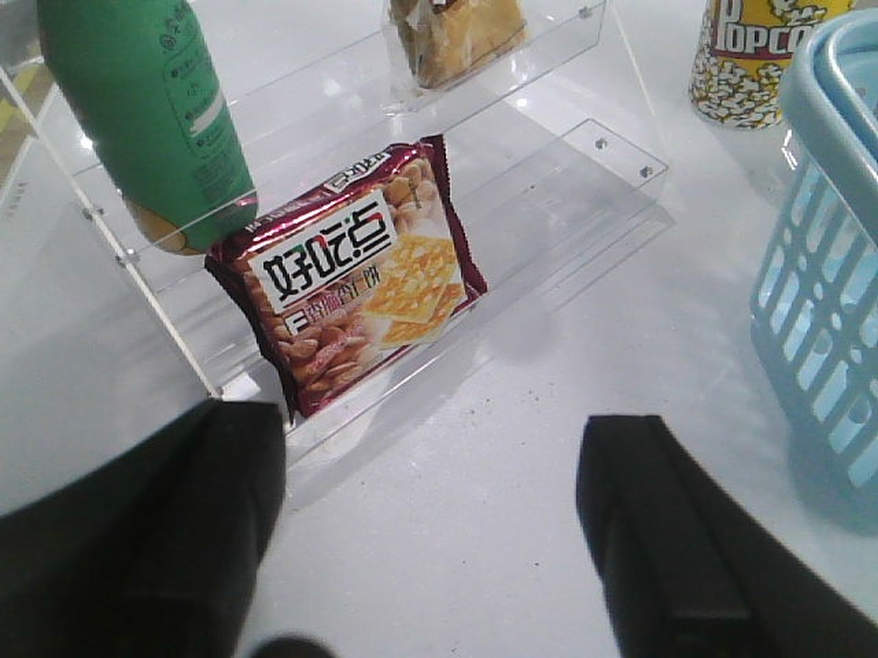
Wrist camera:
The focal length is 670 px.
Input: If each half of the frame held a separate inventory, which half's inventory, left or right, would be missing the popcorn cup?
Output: Left
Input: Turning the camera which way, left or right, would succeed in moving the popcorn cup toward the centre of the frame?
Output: Right
